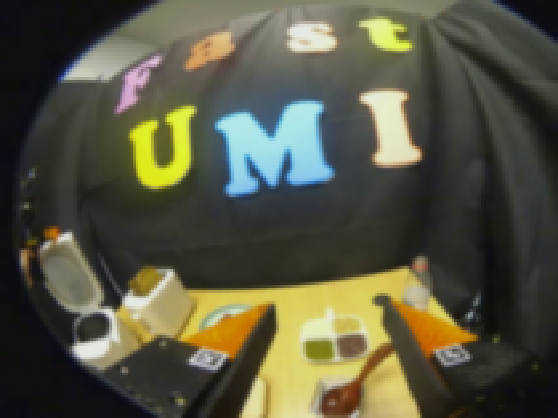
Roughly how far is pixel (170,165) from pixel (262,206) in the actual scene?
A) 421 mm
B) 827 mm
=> A)
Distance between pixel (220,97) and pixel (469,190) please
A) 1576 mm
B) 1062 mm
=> B)
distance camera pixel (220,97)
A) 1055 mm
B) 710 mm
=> B)
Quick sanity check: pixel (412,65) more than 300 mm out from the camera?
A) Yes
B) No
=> A)
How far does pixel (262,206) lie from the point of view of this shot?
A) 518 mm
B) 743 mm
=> B)
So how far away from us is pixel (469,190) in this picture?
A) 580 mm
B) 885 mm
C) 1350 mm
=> A)
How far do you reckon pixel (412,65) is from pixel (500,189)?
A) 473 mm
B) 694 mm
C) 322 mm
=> B)
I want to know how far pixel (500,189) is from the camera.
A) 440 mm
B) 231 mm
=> A)
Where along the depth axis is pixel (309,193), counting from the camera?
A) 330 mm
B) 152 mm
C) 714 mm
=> C)
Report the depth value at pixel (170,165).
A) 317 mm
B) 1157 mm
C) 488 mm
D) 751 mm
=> D)
